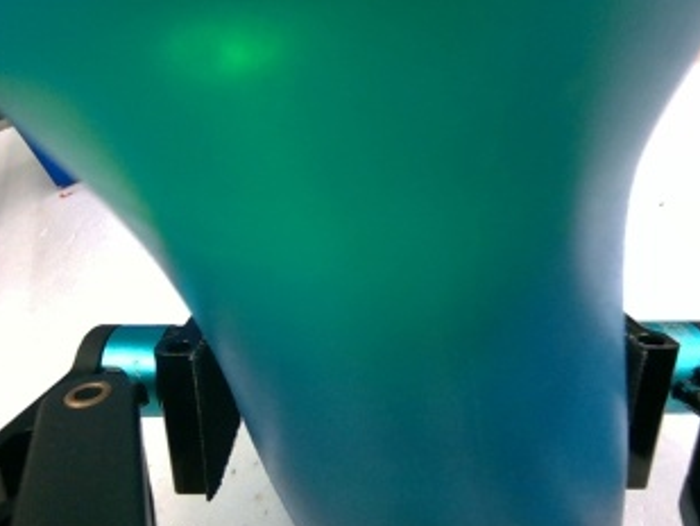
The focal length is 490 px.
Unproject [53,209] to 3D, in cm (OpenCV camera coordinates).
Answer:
(-20.1, -3.6, 32.6)

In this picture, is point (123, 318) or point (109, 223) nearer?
point (123, 318)

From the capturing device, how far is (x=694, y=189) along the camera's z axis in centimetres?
21.0

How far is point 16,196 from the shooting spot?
1.174 ft

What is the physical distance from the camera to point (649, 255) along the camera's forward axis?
18.9 centimetres

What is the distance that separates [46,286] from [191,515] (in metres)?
0.171

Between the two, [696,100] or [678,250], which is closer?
[678,250]

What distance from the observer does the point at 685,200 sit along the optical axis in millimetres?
207

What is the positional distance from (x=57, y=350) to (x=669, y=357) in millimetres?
233

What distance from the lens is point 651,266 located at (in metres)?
0.185

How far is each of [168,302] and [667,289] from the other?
0.666 feet

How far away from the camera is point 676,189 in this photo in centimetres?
21.2

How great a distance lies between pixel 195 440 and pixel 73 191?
12.76 inches

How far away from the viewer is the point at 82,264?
10.59 inches

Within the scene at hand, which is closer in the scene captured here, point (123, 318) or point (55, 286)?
point (123, 318)

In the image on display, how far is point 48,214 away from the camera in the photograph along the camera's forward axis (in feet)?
1.064

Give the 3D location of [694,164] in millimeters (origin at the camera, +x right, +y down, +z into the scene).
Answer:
(154, -44, 222)
